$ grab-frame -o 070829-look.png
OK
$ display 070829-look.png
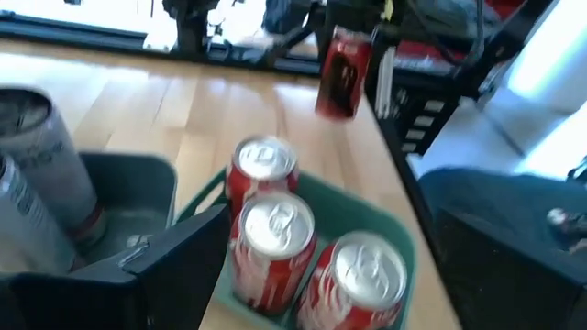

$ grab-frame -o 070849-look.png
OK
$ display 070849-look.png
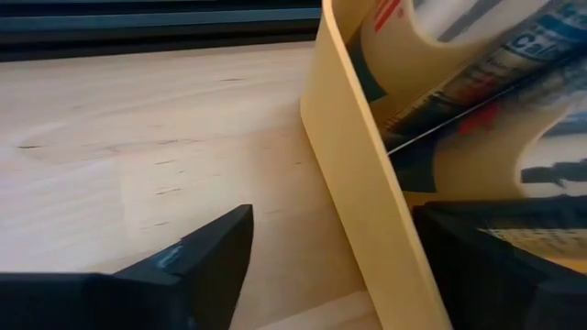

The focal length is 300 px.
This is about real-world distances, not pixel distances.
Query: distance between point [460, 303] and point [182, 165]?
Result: 121 mm.
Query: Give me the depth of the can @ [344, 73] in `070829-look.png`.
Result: 397 mm.
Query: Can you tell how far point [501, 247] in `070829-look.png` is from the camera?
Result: 72 mm.
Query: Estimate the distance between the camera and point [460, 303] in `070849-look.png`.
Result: 76 mm.
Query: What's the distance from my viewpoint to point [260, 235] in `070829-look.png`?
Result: 206 mm.
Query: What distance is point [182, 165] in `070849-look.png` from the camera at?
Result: 140 mm.
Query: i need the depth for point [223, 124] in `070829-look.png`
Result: 468 mm.
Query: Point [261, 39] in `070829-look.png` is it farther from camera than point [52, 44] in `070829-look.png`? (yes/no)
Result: Yes.
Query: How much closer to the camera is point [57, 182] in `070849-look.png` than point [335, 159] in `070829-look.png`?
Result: 337 mm.
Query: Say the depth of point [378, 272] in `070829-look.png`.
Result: 201 mm.
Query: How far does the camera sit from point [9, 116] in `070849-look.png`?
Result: 125 mm.
